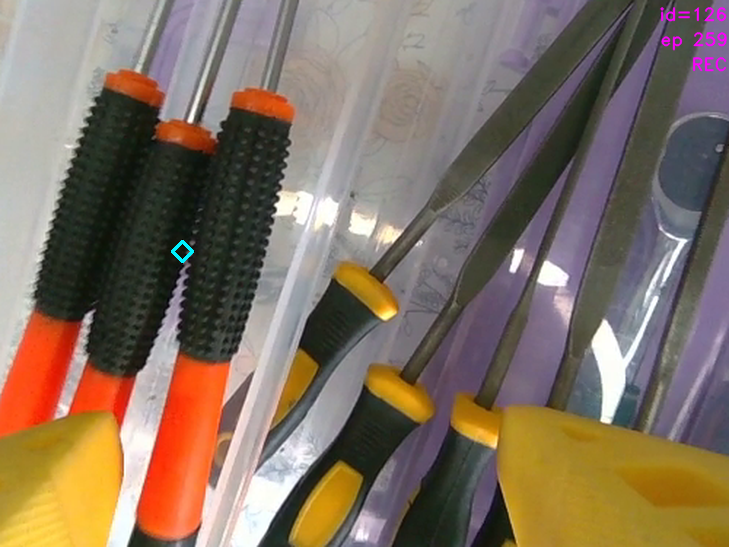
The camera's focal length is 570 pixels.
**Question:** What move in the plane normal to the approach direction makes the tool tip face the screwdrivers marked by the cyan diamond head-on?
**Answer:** Approximately 2.2 cm left and 2.5 cm up.

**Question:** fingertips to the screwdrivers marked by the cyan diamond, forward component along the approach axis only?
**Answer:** Around 1.8 cm forward.

